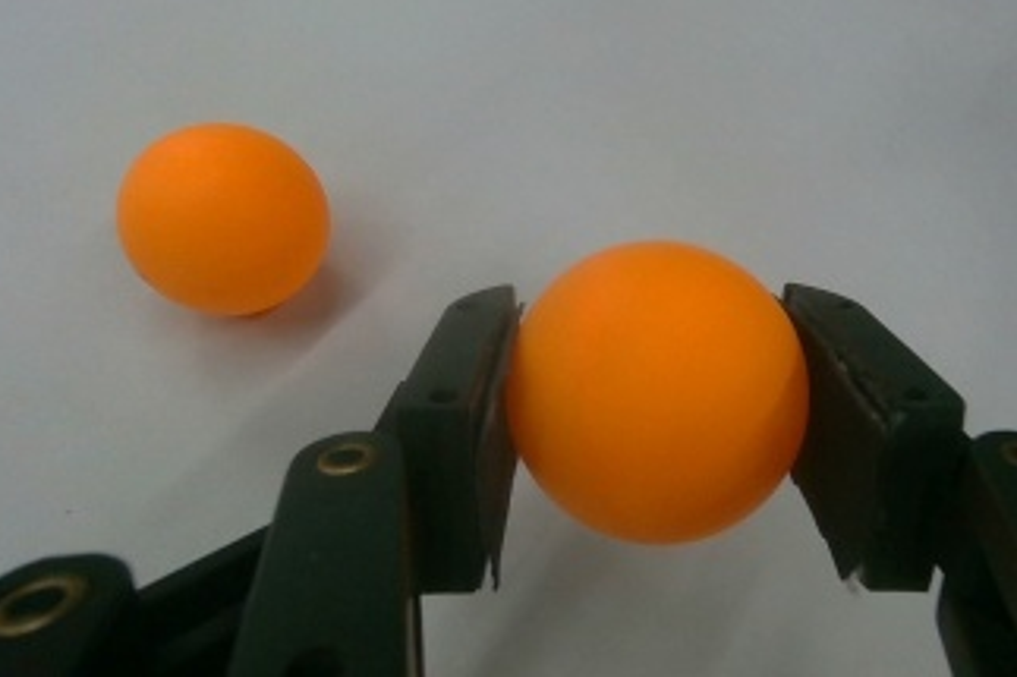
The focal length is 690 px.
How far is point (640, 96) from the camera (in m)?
0.216
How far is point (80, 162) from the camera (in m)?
0.173
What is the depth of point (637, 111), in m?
0.211
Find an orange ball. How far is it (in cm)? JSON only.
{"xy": [659, 382], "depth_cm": 6.8}
